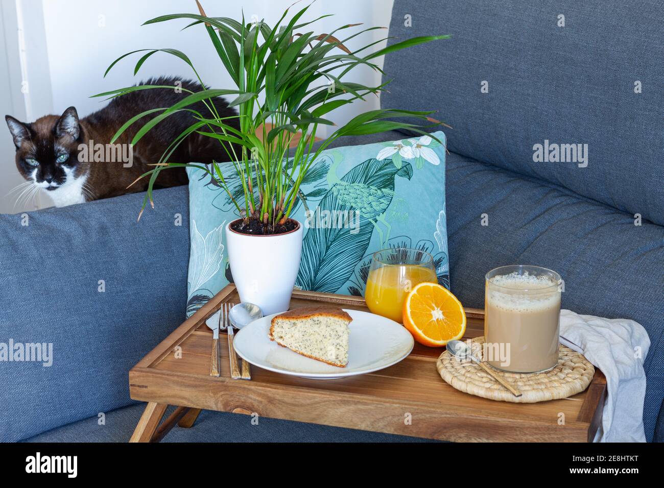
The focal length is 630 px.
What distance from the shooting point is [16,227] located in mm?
1143

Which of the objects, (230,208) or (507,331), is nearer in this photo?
(507,331)

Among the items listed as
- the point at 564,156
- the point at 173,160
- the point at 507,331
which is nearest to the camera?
the point at 507,331

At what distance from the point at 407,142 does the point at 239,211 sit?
1.38ft

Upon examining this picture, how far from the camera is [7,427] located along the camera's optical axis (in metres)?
1.06

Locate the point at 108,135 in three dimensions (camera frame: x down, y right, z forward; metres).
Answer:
(-0.26, -0.53, 1.50)

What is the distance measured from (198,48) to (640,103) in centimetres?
147

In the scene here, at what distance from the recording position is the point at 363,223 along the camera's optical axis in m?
1.29

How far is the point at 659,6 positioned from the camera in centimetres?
106

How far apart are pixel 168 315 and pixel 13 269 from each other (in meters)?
0.30

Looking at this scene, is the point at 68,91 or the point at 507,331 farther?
the point at 68,91

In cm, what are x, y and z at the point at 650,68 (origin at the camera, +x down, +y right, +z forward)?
(-29, 53, 106)

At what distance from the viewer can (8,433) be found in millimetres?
1056

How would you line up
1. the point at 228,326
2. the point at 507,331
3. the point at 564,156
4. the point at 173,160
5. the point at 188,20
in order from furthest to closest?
the point at 188,20 → the point at 173,160 → the point at 564,156 → the point at 228,326 → the point at 507,331

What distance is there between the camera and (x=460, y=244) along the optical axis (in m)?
1.38

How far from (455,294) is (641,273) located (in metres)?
0.37

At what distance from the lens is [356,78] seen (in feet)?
7.17

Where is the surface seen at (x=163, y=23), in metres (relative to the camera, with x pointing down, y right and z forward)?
(-0.69, -0.53, 1.98)

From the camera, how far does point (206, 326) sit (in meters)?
1.05

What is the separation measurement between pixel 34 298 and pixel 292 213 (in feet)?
1.63

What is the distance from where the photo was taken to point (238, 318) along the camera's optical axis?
1021mm

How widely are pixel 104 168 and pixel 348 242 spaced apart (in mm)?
610
